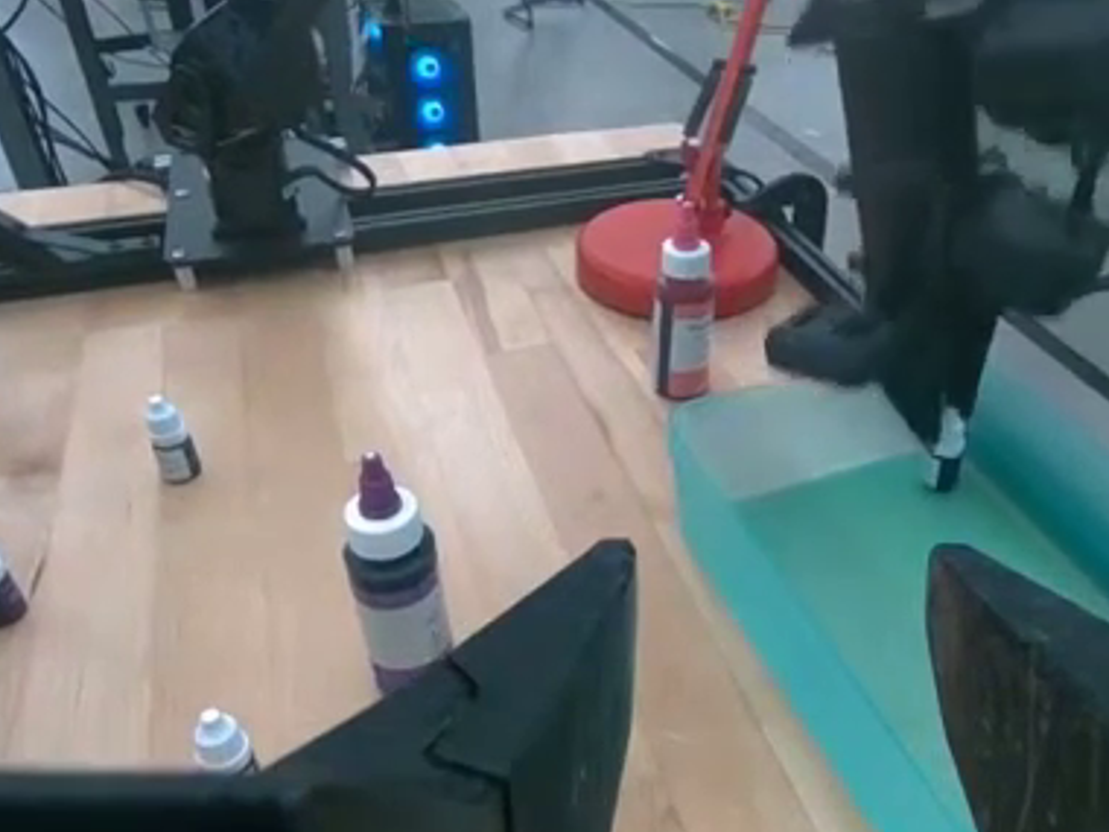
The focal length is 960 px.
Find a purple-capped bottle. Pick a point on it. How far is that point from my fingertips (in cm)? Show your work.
Where the fingertips would meet: pixel (785, 603), depth ~ 10.9 cm
Purple-capped bottle: pixel (389, 550), depth ~ 35.1 cm
Forward = object depth - fingertip depth = 35.1 - 10.9 = 24.2 cm
Right of the fingertips ~ -12.3 cm
Down from the fingertips ~ 2.2 cm
Total distance = sqrt(forward**2 + right**2 + down**2) = sqrt(24.2**2 + (-12.3)**2 + 2.2**2) = 27.2 cm
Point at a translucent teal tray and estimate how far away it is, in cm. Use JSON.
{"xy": [809, 515], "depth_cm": 50.3}
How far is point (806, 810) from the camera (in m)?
0.369
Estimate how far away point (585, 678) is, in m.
0.079
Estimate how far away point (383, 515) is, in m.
0.349
